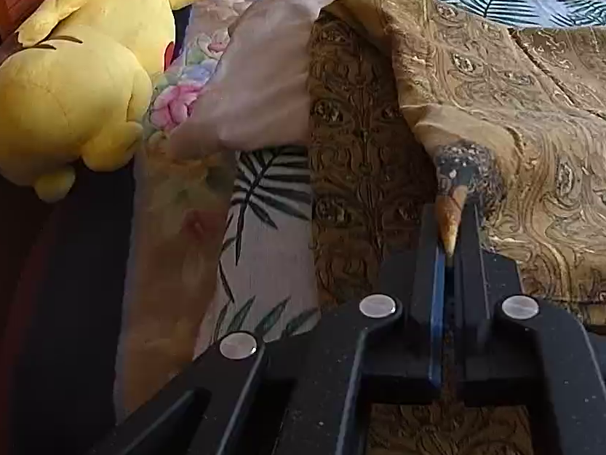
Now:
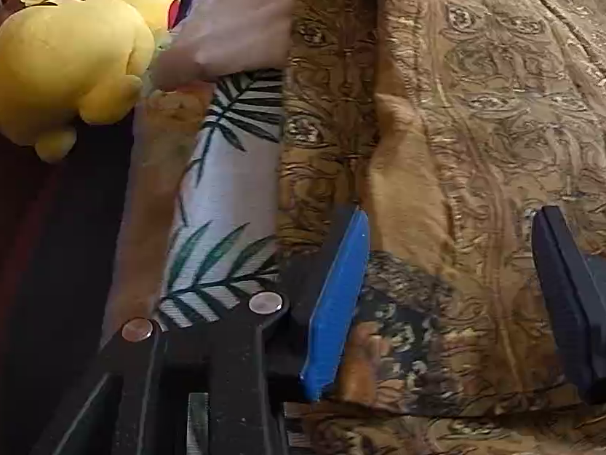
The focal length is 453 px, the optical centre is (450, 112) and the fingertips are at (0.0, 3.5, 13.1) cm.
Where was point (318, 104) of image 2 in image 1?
[342, 184]
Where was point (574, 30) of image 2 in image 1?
[559, 83]
